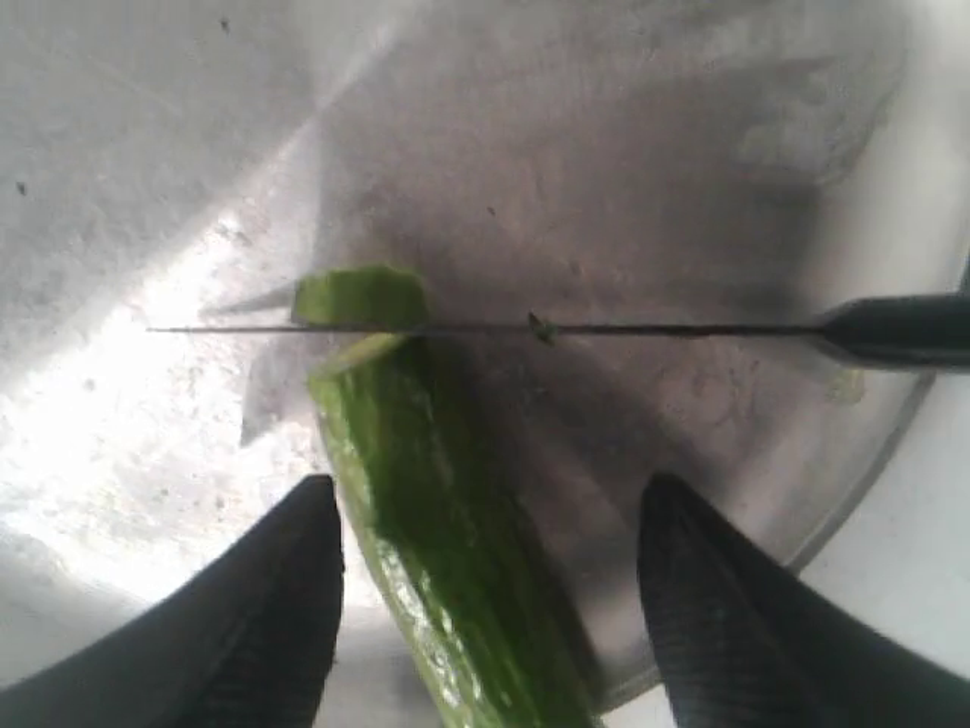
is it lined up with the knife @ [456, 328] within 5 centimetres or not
Yes

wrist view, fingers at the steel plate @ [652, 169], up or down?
Up

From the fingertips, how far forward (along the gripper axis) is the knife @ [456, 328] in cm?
4 centimetres

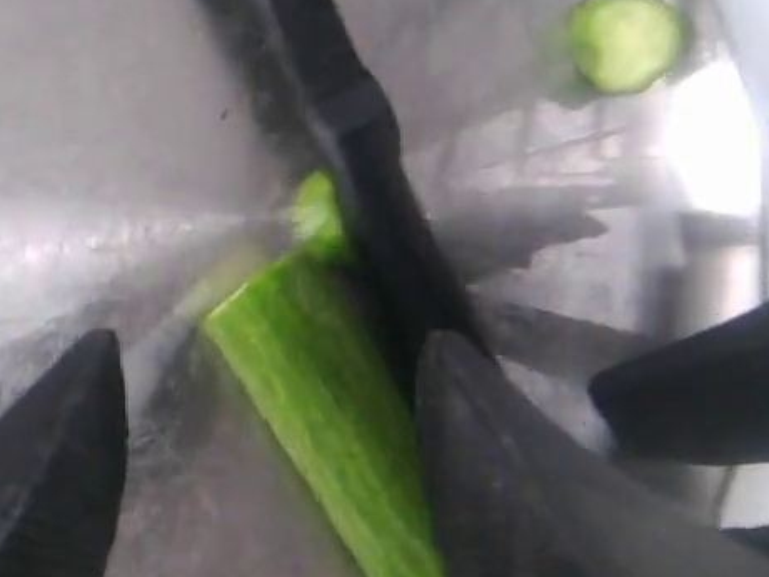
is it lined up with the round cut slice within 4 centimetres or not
No

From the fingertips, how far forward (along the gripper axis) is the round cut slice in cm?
11 centimetres

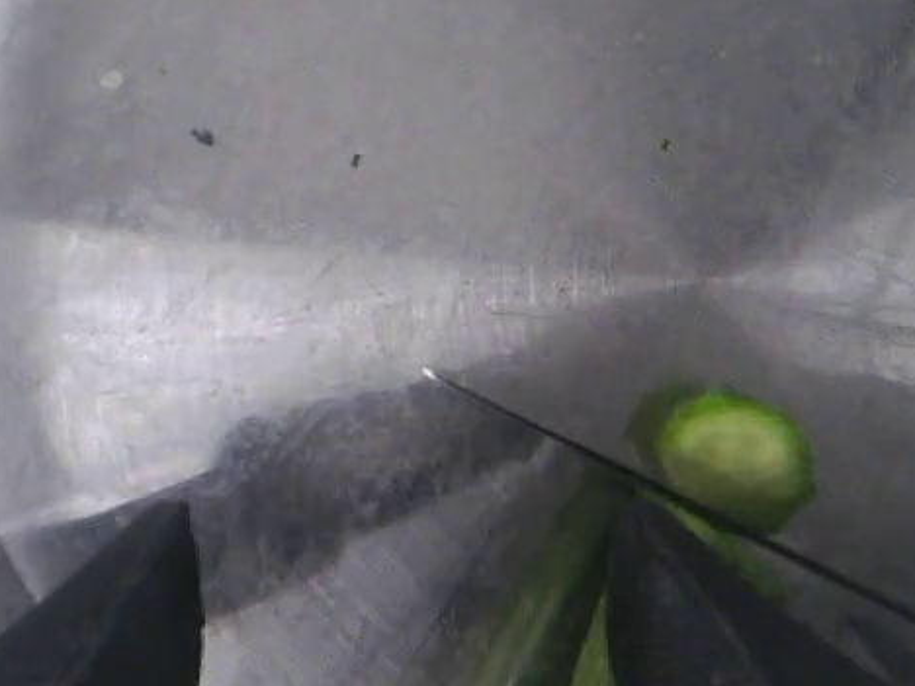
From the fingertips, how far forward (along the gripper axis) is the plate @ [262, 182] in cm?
4 centimetres

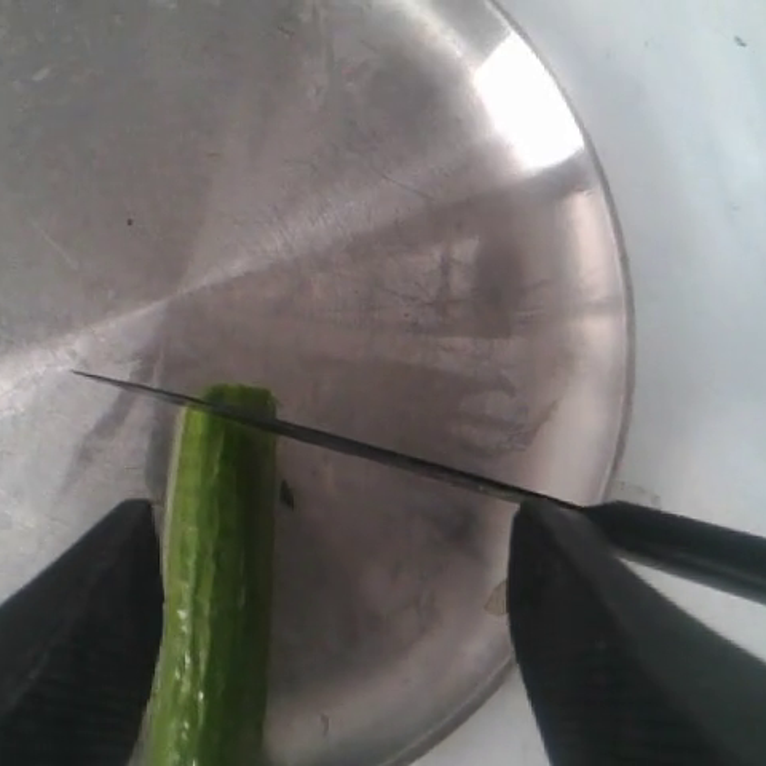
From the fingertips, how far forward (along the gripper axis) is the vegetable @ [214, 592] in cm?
4 centimetres

